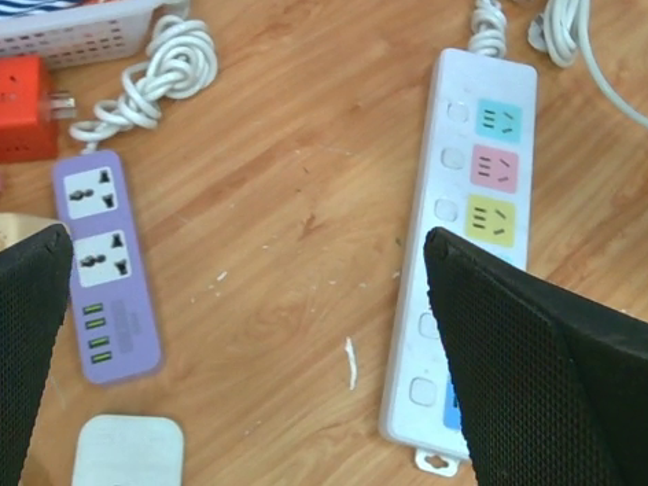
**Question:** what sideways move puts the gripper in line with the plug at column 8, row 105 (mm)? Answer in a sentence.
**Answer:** The left/right displacement of the plug at column 8, row 105 relative to the tool tip is 170mm left.

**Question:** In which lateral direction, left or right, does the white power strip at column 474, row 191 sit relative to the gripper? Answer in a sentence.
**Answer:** Relative to my fingers, the white power strip at column 474, row 191 is on my right.

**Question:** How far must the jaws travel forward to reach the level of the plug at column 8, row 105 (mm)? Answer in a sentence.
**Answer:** The along-axis distance from the fingertips to the plug at column 8, row 105 works out to 210mm.

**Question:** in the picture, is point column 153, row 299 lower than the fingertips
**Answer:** Yes.

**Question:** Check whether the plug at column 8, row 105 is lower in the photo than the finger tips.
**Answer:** No.

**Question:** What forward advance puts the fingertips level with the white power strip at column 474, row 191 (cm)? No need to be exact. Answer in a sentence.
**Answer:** Along where the gripper points, the separation between its tips and the white power strip at column 474, row 191 is 18cm.

